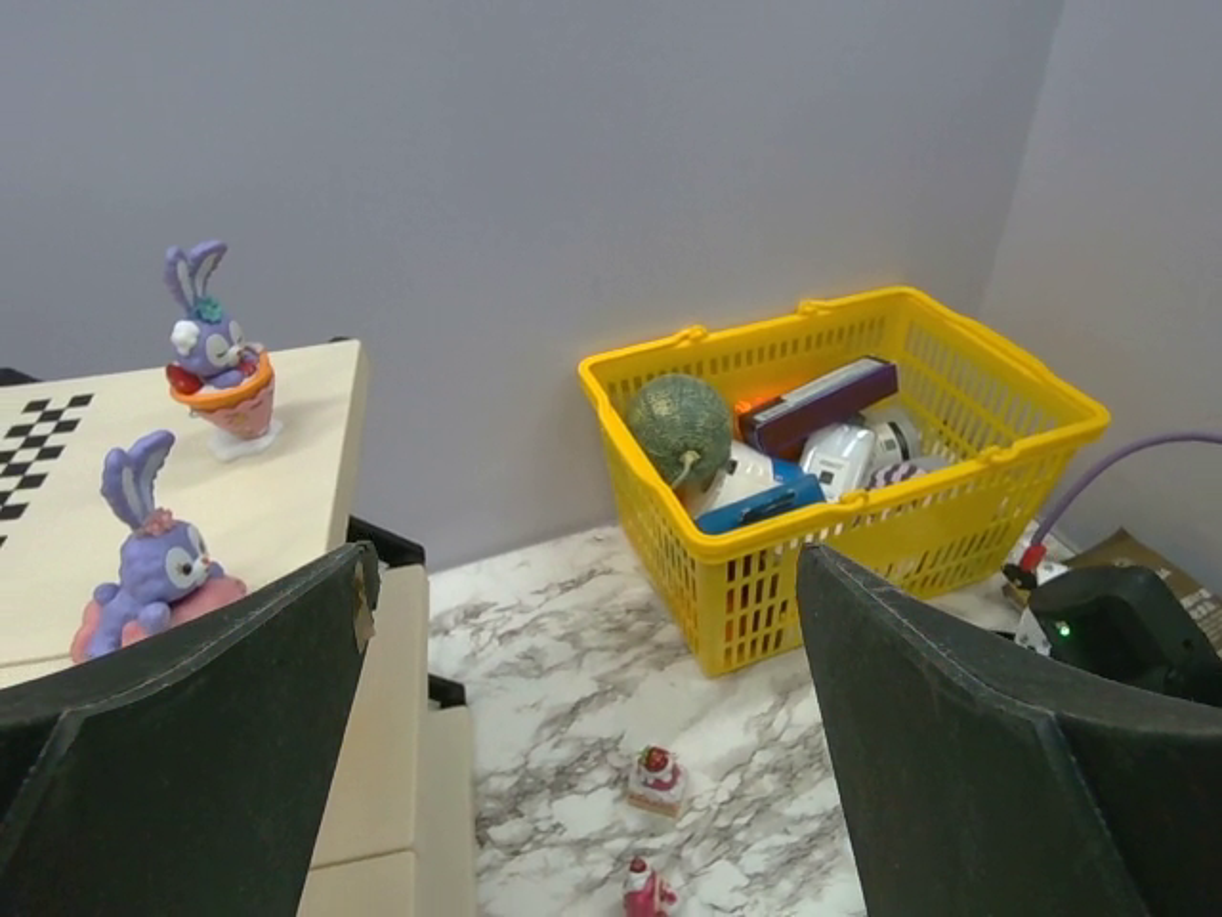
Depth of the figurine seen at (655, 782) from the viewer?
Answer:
Approximately 65.2 centimetres
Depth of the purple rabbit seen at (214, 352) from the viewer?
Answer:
Approximately 36.6 centimetres
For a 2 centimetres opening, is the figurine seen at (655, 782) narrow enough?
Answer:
No
